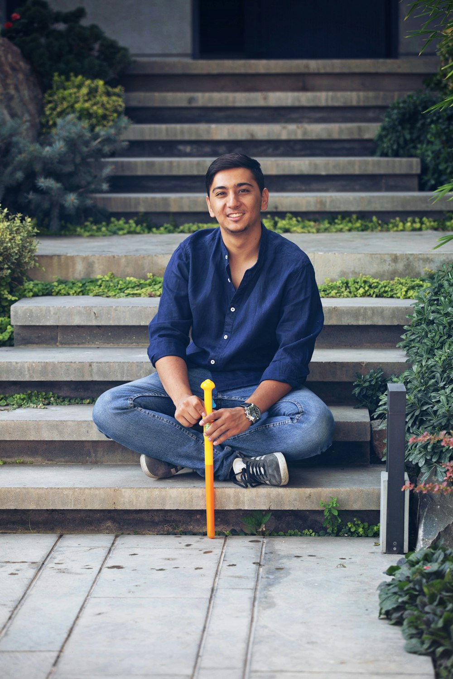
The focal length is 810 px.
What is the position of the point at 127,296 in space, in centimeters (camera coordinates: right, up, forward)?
(-58, 25, 479)

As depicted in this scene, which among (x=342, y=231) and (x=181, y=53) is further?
(x=181, y=53)

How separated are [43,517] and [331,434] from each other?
51.4 inches

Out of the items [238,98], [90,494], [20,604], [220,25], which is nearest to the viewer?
[20,604]

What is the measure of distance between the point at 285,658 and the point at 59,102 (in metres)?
5.60

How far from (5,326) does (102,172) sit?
78.0 inches

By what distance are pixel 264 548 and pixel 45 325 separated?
1.96 metres

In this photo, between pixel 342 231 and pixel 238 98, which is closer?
pixel 342 231

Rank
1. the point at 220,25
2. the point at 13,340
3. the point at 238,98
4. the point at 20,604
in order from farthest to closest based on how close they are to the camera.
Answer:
the point at 220,25 > the point at 238,98 > the point at 13,340 > the point at 20,604

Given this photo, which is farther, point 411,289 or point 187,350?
point 411,289

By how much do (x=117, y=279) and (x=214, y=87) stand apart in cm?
378

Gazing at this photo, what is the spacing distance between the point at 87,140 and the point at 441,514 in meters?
4.11

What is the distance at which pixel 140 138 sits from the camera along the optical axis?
723cm

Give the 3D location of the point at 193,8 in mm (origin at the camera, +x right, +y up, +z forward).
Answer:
(-369, 3676, 8969)

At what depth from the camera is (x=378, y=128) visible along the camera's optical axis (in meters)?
7.11

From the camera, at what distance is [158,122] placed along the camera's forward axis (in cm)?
770

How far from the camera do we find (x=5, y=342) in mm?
4621

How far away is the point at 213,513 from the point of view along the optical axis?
3.35 meters

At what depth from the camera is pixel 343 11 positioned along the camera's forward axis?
10055 millimetres

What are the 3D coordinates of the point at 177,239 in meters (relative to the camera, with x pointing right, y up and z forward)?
(-0.35, 0.71, 5.75)

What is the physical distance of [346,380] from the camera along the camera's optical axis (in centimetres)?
407

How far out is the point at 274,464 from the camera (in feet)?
11.1

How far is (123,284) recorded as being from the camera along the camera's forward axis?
494 centimetres
